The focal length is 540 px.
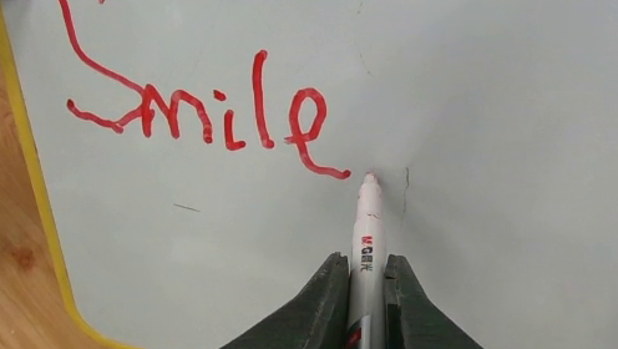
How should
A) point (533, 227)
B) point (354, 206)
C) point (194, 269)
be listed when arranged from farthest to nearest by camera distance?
point (194, 269) → point (354, 206) → point (533, 227)

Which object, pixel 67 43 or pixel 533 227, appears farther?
pixel 67 43

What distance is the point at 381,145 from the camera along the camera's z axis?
18.3 cm

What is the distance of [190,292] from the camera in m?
0.252

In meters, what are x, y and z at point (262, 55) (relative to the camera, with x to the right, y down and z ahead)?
(-0.014, -0.039, 0.181)

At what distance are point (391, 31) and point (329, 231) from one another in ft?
0.270

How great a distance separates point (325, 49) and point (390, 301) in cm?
9.3

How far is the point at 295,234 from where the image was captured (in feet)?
0.709

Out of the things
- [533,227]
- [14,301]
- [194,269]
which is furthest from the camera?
[14,301]

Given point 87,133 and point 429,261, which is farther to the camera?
point 87,133

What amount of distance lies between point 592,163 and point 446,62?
0.057 metres

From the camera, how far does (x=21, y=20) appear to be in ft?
0.674

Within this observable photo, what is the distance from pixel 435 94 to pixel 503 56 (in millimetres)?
24

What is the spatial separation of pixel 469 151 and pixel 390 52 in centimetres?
4.1

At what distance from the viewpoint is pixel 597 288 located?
0.597ft

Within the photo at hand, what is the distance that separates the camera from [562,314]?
0.632 ft

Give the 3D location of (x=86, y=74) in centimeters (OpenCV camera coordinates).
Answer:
(-7.9, -3.6, 20.9)

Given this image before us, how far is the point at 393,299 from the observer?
0.107 m

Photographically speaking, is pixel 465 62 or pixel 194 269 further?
pixel 194 269

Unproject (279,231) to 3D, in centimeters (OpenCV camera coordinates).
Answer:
(-1.1, 2.3, 21.8)

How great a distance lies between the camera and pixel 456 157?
0.175 metres

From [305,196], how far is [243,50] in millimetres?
57

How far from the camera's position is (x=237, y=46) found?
183 mm
